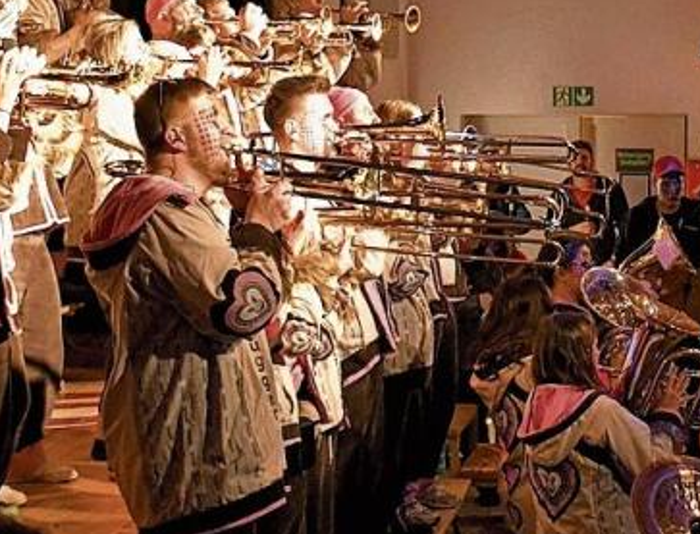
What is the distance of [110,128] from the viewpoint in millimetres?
5130

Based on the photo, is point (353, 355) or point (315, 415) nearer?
point (315, 415)

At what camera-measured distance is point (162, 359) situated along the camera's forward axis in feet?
11.6

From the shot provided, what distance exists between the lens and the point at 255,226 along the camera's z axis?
3845 mm

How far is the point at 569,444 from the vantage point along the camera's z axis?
14.2 ft

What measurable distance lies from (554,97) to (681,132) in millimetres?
1086

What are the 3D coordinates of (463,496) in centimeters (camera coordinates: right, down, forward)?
(52, 106, 778)

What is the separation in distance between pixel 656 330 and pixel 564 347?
43cm

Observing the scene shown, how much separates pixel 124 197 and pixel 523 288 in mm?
2165

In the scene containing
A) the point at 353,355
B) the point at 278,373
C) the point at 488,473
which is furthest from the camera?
the point at 488,473

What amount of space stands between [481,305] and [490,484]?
53.6 inches

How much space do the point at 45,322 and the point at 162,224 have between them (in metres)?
1.76

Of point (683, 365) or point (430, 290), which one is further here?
point (430, 290)

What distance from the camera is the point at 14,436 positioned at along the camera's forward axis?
15.4 feet

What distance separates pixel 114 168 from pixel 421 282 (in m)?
2.30

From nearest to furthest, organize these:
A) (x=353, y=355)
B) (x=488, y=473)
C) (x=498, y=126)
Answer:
1. (x=353, y=355)
2. (x=488, y=473)
3. (x=498, y=126)

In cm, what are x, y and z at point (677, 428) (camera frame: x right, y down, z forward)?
(89, 44, 460)

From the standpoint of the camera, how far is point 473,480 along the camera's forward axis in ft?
27.2

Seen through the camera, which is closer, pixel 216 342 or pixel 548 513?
pixel 216 342

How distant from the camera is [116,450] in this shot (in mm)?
3617

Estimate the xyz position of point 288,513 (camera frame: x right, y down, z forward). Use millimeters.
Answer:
(-150, 600, 4123)

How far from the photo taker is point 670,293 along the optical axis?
6.97m

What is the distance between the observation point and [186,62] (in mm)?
5150
